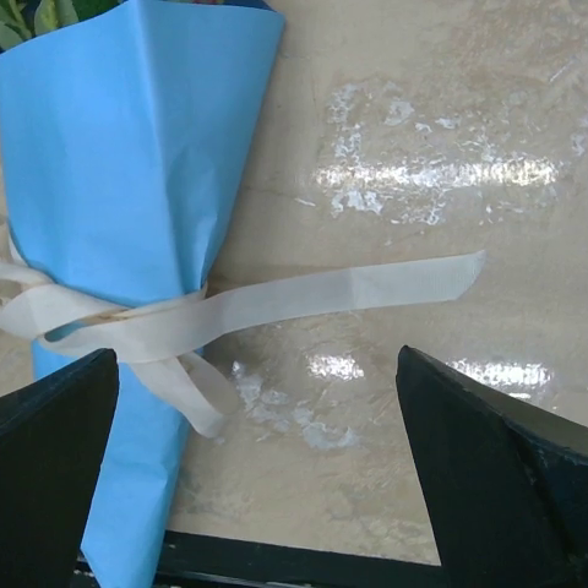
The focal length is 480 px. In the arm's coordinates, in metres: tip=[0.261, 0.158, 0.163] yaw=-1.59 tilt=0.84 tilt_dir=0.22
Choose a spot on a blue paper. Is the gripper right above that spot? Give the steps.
Blue paper: pixel (130, 107)
Spot straight below the gripper: (321, 314)
Error right in the picture: about -0.077 m
Error up in the picture: about 0.103 m
Picture right, in the arm's axes = (cos(yaw), sin(yaw)) = (cos(-1.59), sin(-1.59)) = (-0.019, -1.000)
Picture up, in the arm's axes = (-sin(yaw), cos(yaw)) = (1.000, -0.019)
Move = error right * picture right + error up * picture up = -0.077 * (-0.019, -1.000) + 0.103 * (1.000, -0.019) = (0.104, 0.075) m
New position = tip + move = (0.261, 0.158) + (0.104, 0.075) = (0.365, 0.233) m
Length of the move = sqrt(0.104^2 + 0.075^2) = 0.128 m
Lined up (within 0.02 m)? 0.128 >= 0.02, so no
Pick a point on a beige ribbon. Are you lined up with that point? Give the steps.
Beige ribbon: pixel (154, 337)
Spot straight below the gripper: (321, 314)
Error right in the picture: about -0.076 m
Error up in the picture: about -0.006 m
Picture right, in the arm's axes = (cos(yaw), sin(yaw)) = (cos(-1.59), sin(-1.59)) = (-0.019, -1.000)
Picture up, in the arm's axes = (-sin(yaw), cos(yaw)) = (1.000, -0.019)
Move = error right * picture right + error up * picture up = -0.076 * (-0.019, -1.000) + (-0.006) * (1.000, -0.019) = (-0.005, 0.076) m
New position = tip + move = (0.261, 0.158) + (-0.005, 0.076) = (0.256, 0.234) m
Length of the move = sqrt((-0.005)^2 + 0.076^2) = 0.076 m
Lined up (within 0.02 m)? 0.076 >= 0.02, so no
